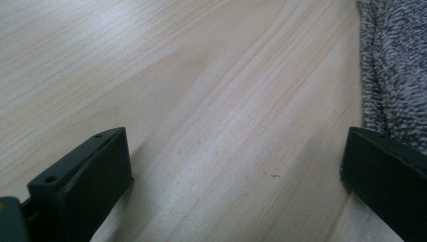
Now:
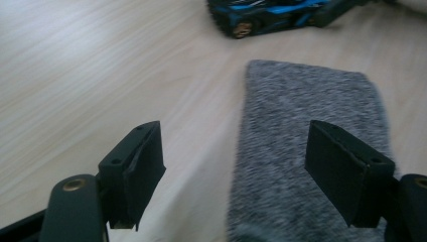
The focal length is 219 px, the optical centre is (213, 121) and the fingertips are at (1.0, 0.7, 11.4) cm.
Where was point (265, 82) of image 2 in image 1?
[398, 5]
